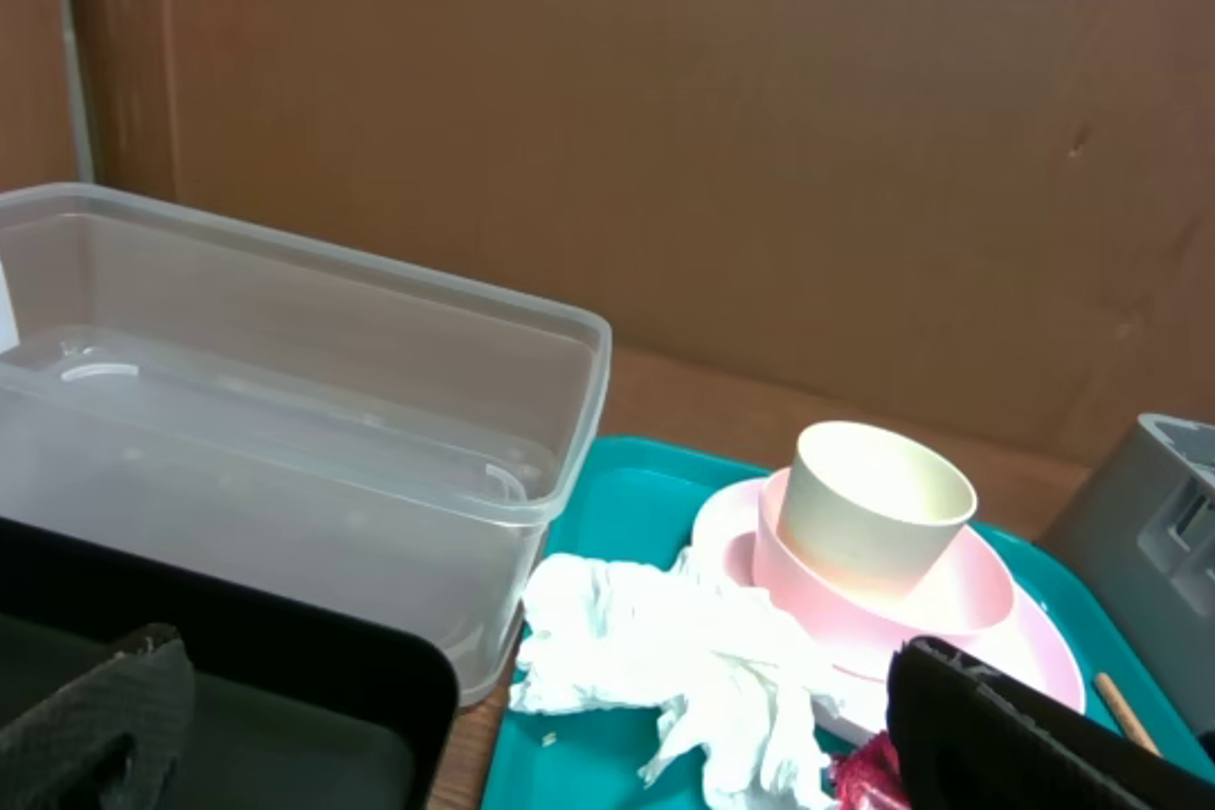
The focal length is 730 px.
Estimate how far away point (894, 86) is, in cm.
49.9
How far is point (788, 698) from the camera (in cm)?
27.2
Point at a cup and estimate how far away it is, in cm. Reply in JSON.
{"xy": [869, 507], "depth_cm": 29.0}
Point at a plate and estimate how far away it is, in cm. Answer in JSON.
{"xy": [1040, 646], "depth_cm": 35.6}
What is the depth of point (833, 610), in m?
0.305
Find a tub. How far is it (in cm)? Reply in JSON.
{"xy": [230, 383], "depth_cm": 44.7}
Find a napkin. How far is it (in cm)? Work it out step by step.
Location: (678, 662)
Edge pixels: (517, 662), (811, 705)
Span in the image = √((811 - 517)² + (705 - 662)²) = 297 px
Physical span ≈ 11.2 cm
Depth = focal length × physical span / span in the image = 730 × 11.2 / 297 = 27.5 cm
